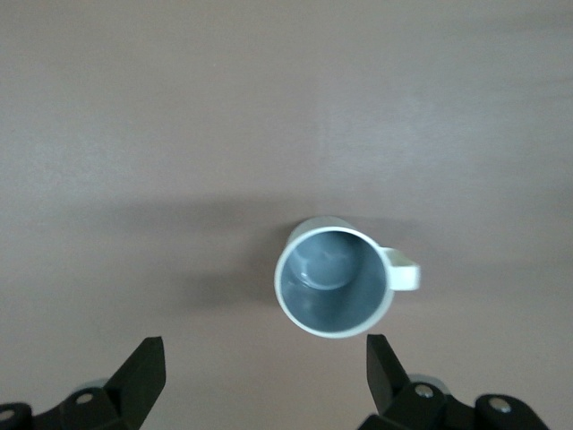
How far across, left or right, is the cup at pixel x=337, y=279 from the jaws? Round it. Roughly 0.06 meters to the right.
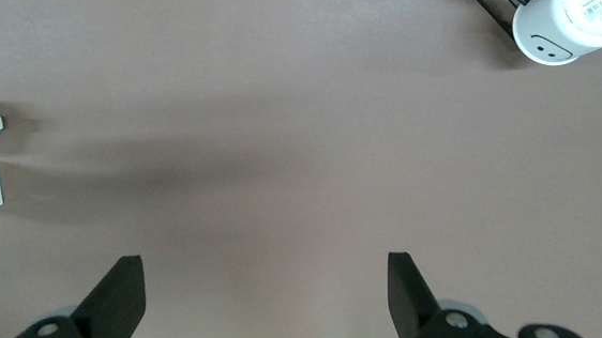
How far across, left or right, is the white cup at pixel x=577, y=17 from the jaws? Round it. Roughly 0.31 meters to the right.
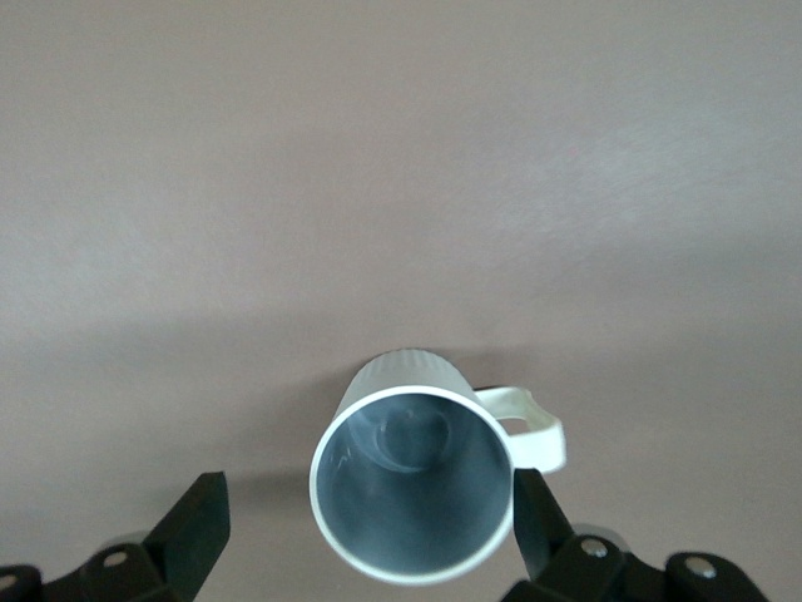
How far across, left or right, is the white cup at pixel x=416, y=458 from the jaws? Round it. Roughly 0.02 meters to the right.
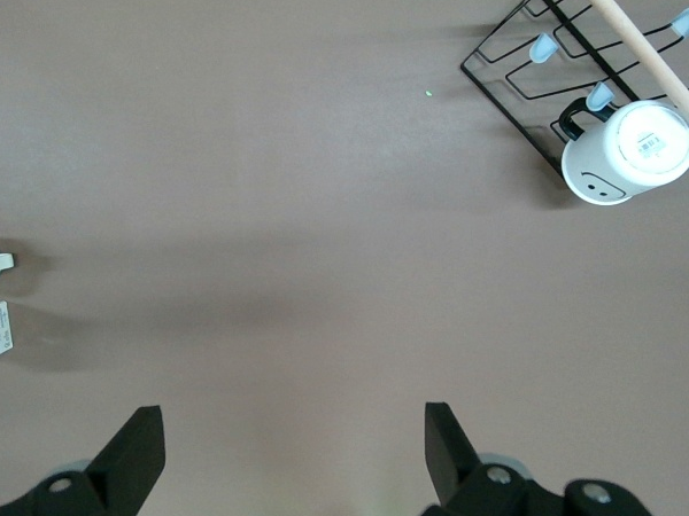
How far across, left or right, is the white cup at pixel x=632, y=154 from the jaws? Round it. Roughly 0.31 meters to the right.
